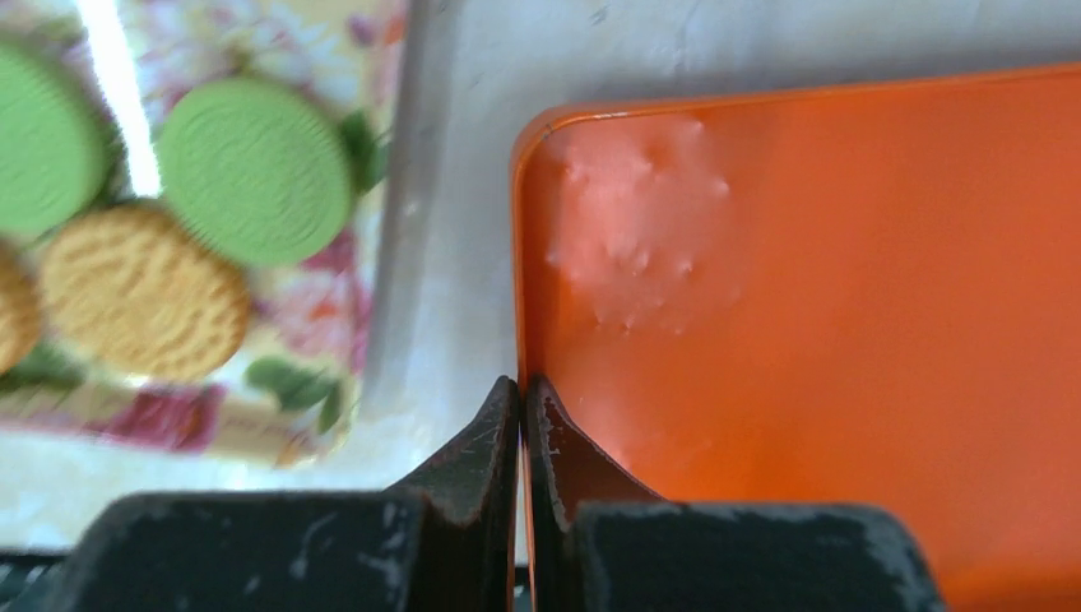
the green cookie seen at [253, 160] how wide
In centimetres, please. Roughly is fine. Format: JSON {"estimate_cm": 4}
When you look at this picture and think about how far things are from the camera, which would you say is nearer, the green cookie seen at [253, 160] or the floral tray? Format: JSON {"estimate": "green cookie"}
